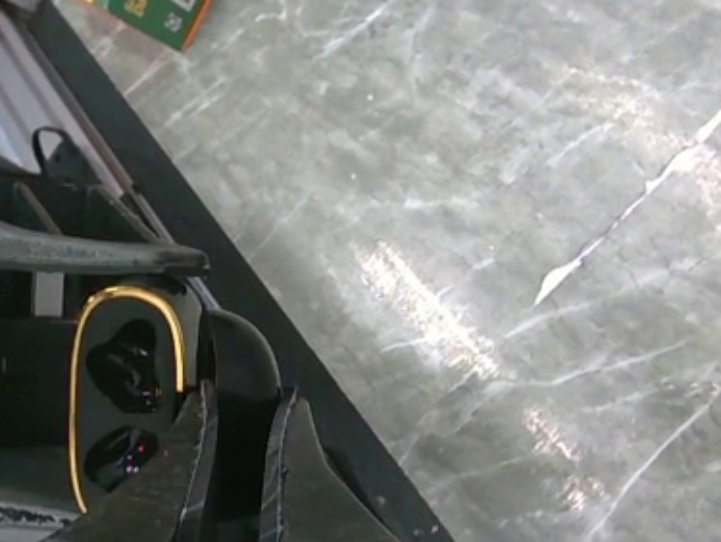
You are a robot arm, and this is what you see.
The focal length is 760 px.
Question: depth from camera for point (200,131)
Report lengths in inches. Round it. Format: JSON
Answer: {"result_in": 19}

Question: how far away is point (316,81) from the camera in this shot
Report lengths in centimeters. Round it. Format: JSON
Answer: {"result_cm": 45}

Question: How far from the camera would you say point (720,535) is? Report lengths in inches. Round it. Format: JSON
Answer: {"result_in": 12}

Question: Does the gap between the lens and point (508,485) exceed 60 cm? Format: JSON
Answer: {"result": false}

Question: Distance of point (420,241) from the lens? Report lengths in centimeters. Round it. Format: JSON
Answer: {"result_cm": 39}

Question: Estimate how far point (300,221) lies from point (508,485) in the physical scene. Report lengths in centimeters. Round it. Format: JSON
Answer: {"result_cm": 18}

